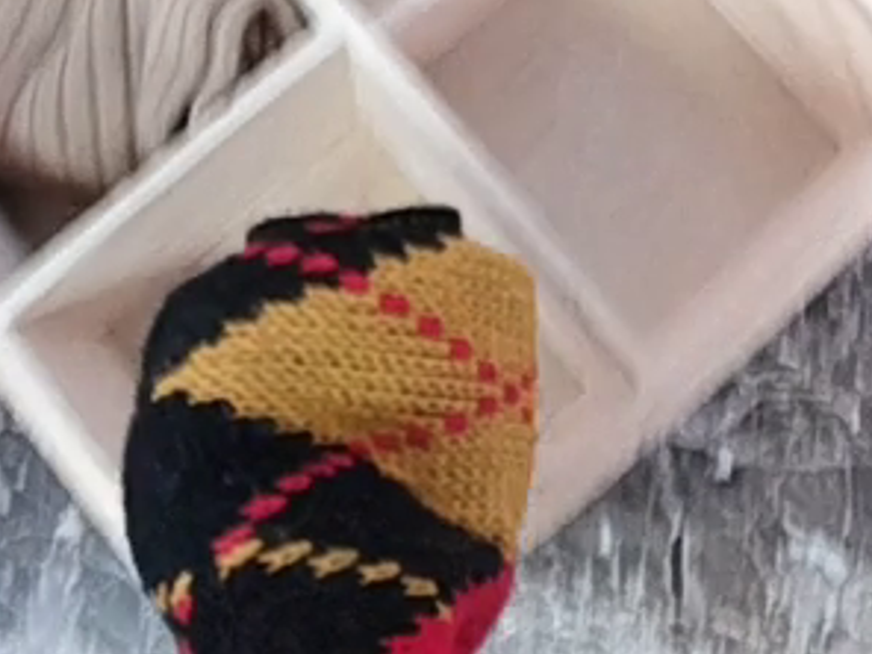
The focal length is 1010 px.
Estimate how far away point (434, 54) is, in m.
0.202
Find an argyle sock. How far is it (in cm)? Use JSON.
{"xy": [328, 458], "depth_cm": 8.0}
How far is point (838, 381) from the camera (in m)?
0.189
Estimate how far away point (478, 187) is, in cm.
15.5
